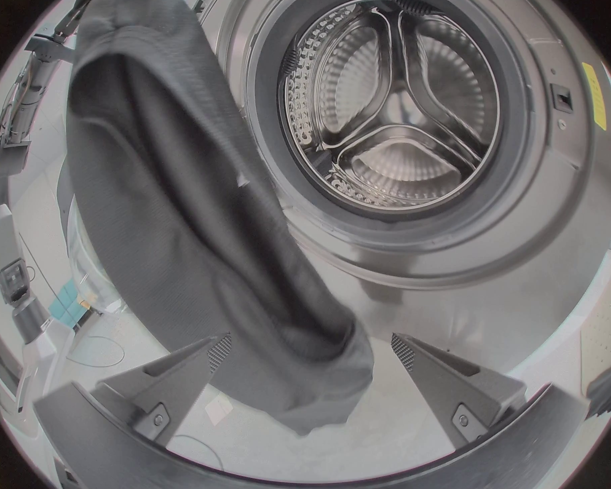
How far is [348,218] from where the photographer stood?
0.856ft

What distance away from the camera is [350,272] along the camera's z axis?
11.50 inches

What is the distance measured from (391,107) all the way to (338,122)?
0.521ft

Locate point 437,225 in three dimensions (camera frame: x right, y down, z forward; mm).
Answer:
(143, -21, 161)

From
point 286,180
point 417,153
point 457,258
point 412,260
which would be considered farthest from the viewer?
point 417,153

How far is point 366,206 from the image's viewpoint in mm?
283

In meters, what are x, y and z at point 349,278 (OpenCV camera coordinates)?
(0.080, 0.062, 0.306)

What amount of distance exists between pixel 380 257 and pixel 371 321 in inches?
7.77

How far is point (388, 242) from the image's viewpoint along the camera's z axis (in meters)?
0.212

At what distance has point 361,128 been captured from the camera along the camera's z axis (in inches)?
15.38

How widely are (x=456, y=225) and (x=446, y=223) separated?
0.036ft

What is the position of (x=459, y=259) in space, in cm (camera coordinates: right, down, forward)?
(17.5, 1.6, 15.7)

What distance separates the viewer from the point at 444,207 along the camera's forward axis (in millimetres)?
186

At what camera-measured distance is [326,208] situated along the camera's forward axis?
0.274 meters

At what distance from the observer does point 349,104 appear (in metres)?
0.368

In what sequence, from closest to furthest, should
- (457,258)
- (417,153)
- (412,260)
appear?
(457,258)
(412,260)
(417,153)

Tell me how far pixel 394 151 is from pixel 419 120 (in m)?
0.100

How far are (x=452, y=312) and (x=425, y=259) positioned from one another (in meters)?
0.105

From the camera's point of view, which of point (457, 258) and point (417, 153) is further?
point (417, 153)

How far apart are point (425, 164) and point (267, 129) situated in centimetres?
36.9

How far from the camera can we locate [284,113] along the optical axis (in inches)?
9.82

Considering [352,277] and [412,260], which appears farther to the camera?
[352,277]

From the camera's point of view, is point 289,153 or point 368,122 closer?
point 289,153
